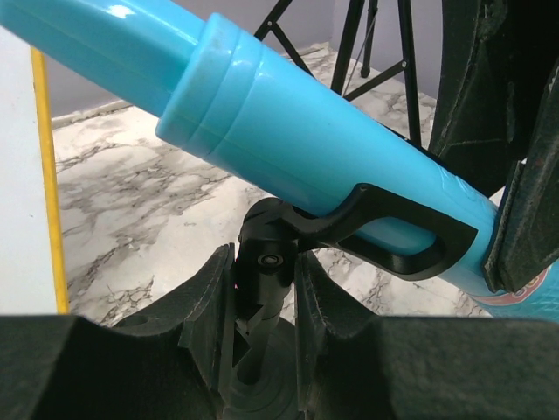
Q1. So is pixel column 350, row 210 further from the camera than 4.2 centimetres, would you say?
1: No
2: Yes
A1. 2: Yes

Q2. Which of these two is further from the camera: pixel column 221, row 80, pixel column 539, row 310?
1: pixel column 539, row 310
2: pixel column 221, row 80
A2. 1: pixel column 539, row 310

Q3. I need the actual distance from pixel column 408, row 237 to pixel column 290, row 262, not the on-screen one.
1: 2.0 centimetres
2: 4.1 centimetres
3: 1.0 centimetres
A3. 2: 4.1 centimetres

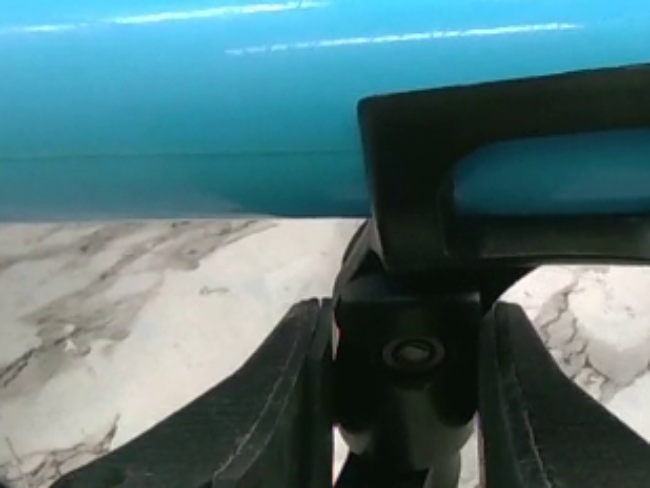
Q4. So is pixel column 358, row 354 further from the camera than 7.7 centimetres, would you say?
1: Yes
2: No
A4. 1: Yes

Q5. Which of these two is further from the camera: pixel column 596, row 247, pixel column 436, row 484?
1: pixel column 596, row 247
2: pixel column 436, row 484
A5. 2: pixel column 436, row 484

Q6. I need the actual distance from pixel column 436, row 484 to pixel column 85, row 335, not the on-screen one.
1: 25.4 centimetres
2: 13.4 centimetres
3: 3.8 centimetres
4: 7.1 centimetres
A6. 1: 25.4 centimetres

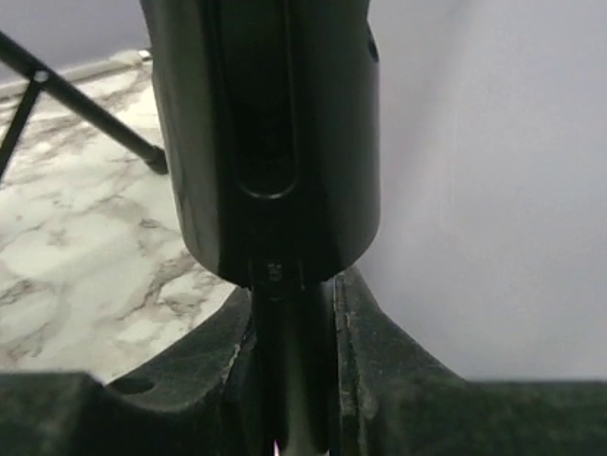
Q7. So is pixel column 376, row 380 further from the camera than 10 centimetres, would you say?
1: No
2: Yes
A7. 1: No

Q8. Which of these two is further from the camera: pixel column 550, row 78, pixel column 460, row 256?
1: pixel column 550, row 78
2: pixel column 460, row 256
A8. 2: pixel column 460, row 256

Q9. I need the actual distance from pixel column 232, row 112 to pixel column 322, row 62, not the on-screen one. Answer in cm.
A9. 1.4 centimetres.

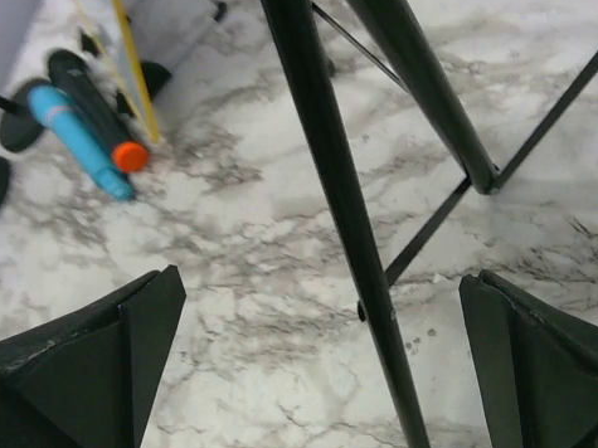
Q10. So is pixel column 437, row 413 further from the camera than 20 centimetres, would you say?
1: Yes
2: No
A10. 1: Yes

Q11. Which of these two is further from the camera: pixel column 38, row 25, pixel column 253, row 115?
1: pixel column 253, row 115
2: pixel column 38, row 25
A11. 2: pixel column 38, row 25

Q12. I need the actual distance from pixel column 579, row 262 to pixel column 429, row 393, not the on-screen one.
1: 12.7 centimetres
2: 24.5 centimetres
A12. 1: 12.7 centimetres

